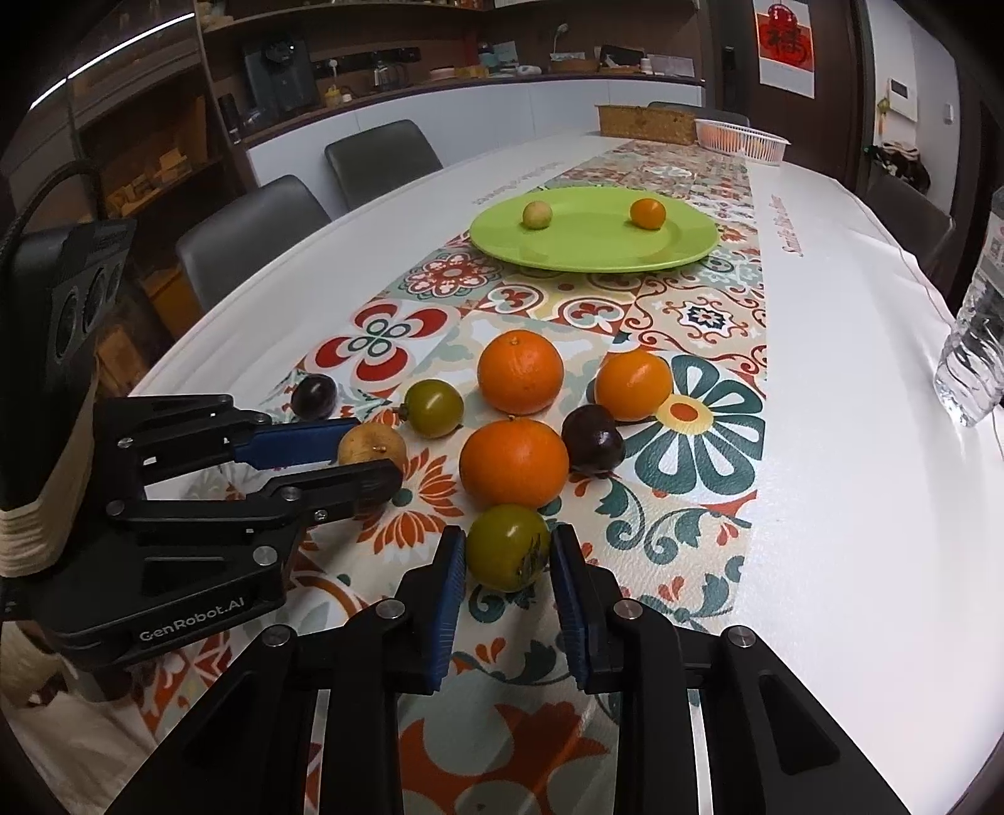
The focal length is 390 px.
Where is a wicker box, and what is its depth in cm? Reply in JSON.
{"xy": [667, 125], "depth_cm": 68.5}
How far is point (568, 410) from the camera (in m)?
0.181
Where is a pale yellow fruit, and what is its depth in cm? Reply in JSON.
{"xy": [368, 442], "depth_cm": 14.4}
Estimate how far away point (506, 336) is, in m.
0.171
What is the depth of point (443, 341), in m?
0.230
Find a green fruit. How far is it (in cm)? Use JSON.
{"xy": [507, 550], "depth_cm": 11.0}
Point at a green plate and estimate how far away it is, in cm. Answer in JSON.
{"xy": [590, 233], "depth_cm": 30.2}
